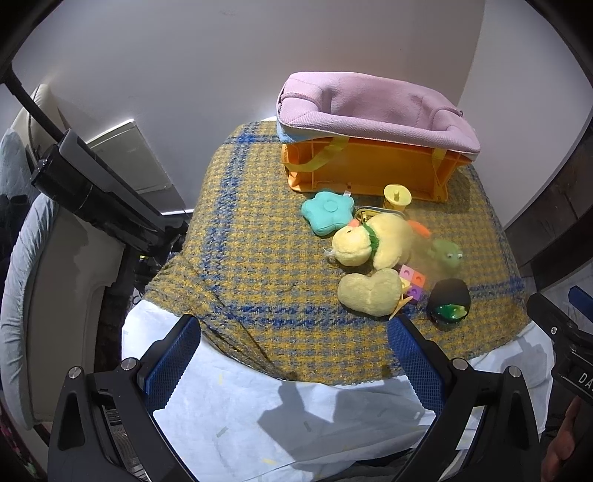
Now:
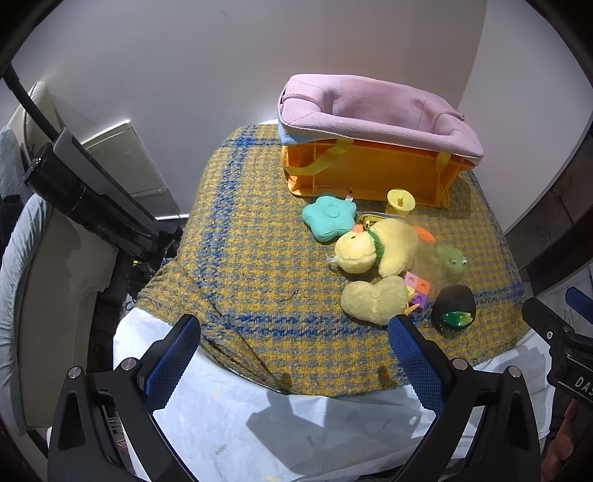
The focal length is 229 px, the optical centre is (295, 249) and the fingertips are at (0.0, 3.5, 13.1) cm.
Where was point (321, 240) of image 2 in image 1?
[319, 234]
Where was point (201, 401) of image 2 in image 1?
[204, 386]
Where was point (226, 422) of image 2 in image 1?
[227, 405]
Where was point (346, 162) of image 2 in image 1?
[343, 159]
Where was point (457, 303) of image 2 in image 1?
[452, 297]
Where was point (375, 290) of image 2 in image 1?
[370, 282]
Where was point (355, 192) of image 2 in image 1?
[353, 187]
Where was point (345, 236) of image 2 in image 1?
[342, 231]
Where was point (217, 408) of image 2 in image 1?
[220, 392]
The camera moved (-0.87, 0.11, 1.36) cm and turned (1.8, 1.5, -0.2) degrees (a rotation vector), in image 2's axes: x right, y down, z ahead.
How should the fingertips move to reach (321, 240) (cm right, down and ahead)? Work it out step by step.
In image 1: (319, 234)
Lens distortion: small
Without the rotation = (319, 234) rotated by (-1.8, -1.5, 0.2) degrees = (313, 241)
Parallax in x = 313 - 321 = -8 px, too small to triangulate
Estimated depth ~ 29.7 cm
Right of the camera = (x - centre x) * depth / focal length = (321 - 295) * 29.7 / 229 = 3.4 cm
Down from the camera = (y - centre y) * depth / focal length = (240 - 249) * 29.7 / 229 = -1.2 cm
Offset = (right, down, depth) - fingertips = (3.4, -1.2, 29.7) - (0.0, 3.5, 13.1) = (3.4, -4.7, 16.6) cm
Would closing now pinch that exact spot? no
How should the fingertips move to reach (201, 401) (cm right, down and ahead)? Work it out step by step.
In image 1: (204, 386)
Lens distortion: too large to triangulate
Estimated depth ~ 17.1 cm
Right of the camera ~ -9.1 cm
Down from the camera ~ 14.7 cm
Offset = (right, down, depth) - fingertips = (-9.1, 14.7, 17.1) - (0.0, 3.5, 13.1) = (-9.1, 11.2, 4.0) cm
Would closing now pinch that exact spot? no
